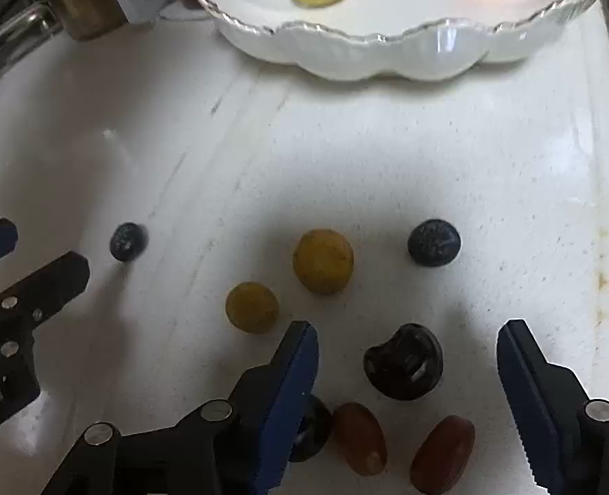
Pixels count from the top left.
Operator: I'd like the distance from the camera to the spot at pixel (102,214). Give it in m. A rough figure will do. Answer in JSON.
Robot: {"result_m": 0.25}
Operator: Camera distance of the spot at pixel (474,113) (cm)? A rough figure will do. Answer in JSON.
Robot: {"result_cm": 21}
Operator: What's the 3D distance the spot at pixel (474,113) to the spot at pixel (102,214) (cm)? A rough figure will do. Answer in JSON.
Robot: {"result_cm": 23}
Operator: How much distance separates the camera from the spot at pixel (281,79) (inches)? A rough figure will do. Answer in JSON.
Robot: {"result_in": 10}
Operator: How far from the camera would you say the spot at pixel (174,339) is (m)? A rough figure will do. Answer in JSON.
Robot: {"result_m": 0.19}
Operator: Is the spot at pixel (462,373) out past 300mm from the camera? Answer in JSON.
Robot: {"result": false}
